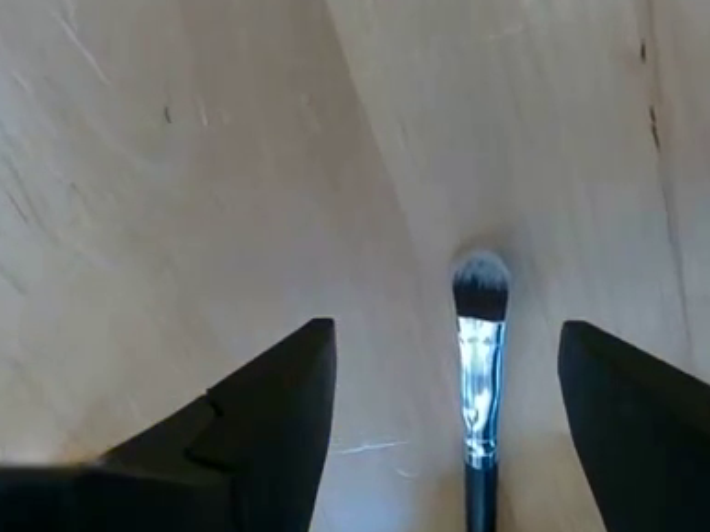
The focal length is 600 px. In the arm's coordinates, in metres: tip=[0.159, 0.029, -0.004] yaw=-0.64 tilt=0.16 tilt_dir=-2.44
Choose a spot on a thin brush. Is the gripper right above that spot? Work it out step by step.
Thin brush: pixel (480, 275)
Going straight down, the gripper lands at: (453, 312)
Error right in the image ≈ 0.005 m
Error up in the image ≈ 0.009 m
Image right, in the arm's axes = (cos(yaw), sin(yaw)) = (cos(-0.64), sin(-0.64)) = (0.802, -0.597)
Image up, in the arm's axes = (-sin(yaw), cos(yaw)) = (0.597, 0.802)
Move = error right · image right + error up · image up = 0.005 · (0.802, -0.597) + 0.009 · (0.597, 0.802) = (0.009, 0.004) m
Target = tip + move = (0.159, 0.029) + (0.009, 0.004) = (0.168, 0.033) m
Distance to move = √(0.009² + 0.004²) = 0.010 m
Lined up (within 0.02 m)? 0.010 < 0.02, so yes
